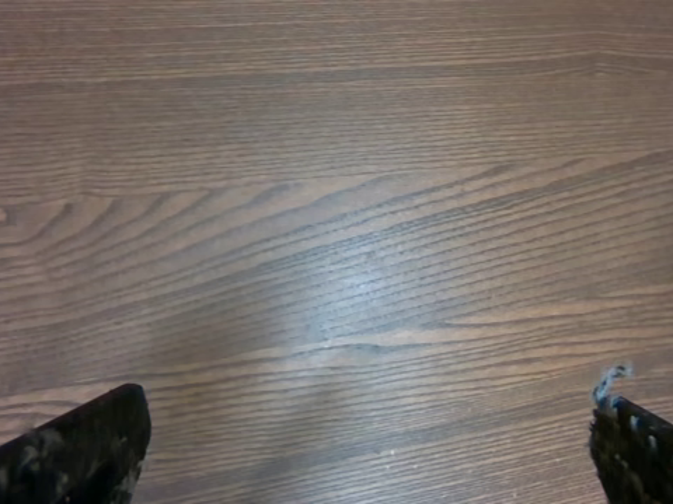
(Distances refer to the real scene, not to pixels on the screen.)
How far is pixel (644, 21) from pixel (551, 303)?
about 12.0 inches
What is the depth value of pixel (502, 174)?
about 14.6 inches
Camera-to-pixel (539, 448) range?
about 13.0 inches
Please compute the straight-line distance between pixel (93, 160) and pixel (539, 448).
about 15.2 inches
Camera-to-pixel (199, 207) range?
about 13.3 inches
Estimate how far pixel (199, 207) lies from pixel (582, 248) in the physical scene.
about 12.1 inches
